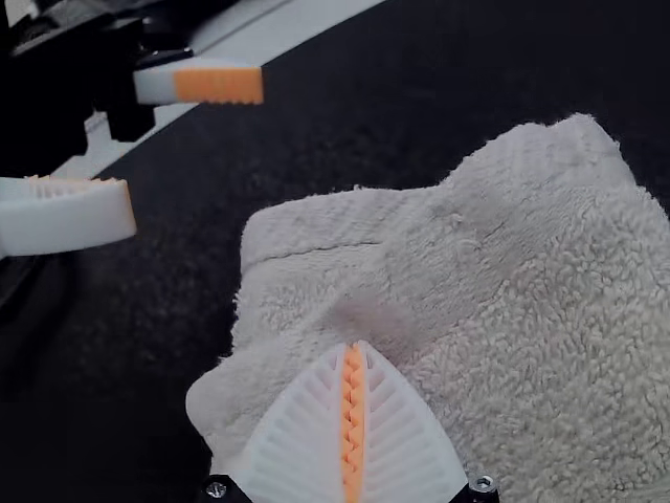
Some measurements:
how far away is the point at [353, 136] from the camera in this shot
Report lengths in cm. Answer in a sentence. From where the picture was taken, the point at [353, 136] is about 24.8 centimeters away.
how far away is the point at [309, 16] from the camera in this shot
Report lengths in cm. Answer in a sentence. From where the picture was taken, the point at [309, 16] is about 46.1 centimeters away.
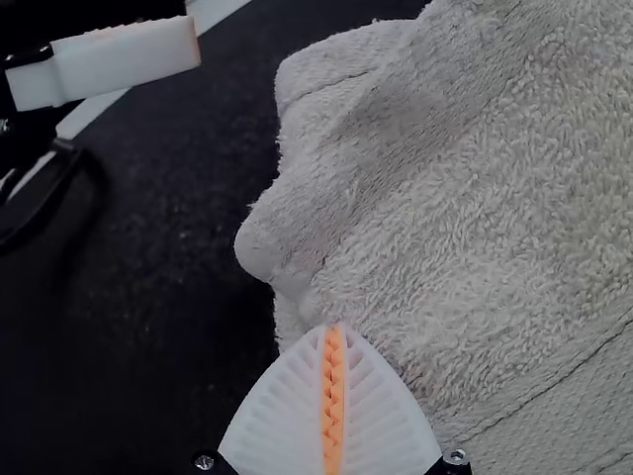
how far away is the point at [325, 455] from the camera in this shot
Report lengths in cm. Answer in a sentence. From where the picture was taken, the point at [325, 455] is about 10.3 centimeters away.
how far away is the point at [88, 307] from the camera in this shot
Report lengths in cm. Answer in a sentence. From where the picture was taken, the point at [88, 307] is about 22.7 centimeters away.
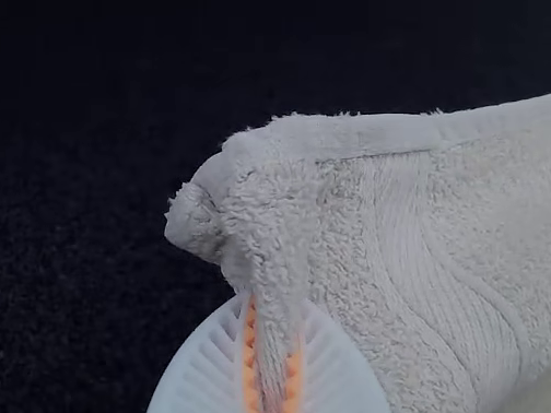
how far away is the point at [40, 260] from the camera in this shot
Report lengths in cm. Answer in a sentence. From where the picture was taken, the point at [40, 260] is about 20.8 centimeters away.
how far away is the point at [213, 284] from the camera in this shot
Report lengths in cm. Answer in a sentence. From where the picture was taken, the point at [213, 284] is about 22.1 centimeters away.
